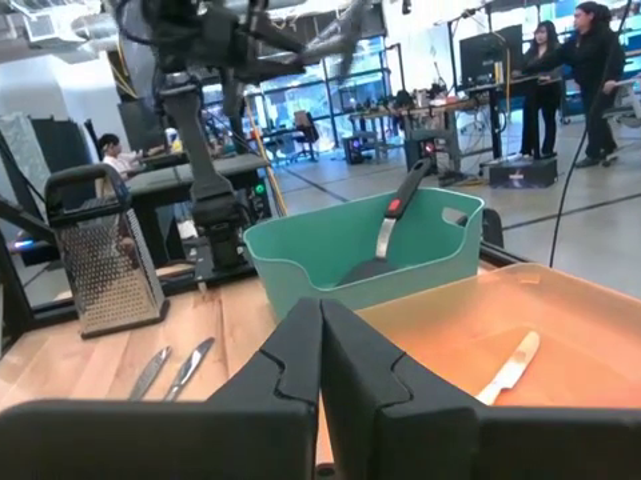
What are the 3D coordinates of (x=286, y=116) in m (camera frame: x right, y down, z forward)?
(-0.435, -1.532, 5.363)

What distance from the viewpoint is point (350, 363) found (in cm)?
7.5

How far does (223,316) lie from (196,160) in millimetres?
289

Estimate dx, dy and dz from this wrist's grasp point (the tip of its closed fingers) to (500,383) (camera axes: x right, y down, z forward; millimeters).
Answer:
(151, 103, 270)

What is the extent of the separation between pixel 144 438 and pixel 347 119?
5.773 m

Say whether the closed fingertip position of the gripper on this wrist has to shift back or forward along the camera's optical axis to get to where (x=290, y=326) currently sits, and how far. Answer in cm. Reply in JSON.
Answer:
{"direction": "back", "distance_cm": 2.4}

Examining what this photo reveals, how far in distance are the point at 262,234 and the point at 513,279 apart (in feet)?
0.965

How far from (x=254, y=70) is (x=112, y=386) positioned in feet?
1.404

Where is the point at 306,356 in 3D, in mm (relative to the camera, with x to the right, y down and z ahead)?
(-3, 20, 72)

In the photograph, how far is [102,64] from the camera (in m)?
4.726

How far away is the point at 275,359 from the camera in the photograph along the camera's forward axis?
71 mm

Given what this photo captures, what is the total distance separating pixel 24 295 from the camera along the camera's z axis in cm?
66.7

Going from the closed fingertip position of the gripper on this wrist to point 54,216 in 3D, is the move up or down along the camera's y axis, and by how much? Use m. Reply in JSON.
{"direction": "up", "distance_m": 0.052}

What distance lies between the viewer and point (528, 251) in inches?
106.88

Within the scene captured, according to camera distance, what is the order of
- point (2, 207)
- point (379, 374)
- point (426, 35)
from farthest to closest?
point (426, 35), point (2, 207), point (379, 374)

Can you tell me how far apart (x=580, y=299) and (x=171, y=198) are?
987 millimetres

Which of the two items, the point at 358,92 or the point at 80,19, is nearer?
the point at 80,19

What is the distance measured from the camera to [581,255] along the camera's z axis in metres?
2.559

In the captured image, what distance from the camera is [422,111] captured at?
16.653ft

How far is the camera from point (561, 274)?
1.433ft

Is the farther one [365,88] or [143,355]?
[365,88]

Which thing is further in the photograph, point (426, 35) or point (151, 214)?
point (426, 35)

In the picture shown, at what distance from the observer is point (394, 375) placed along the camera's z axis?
68 millimetres

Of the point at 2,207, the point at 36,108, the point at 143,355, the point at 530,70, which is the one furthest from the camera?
the point at 36,108

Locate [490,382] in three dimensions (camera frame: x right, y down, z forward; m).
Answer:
(0.147, 0.124, 0.388)

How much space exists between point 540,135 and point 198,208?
4378 millimetres

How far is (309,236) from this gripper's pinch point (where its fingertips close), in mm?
477
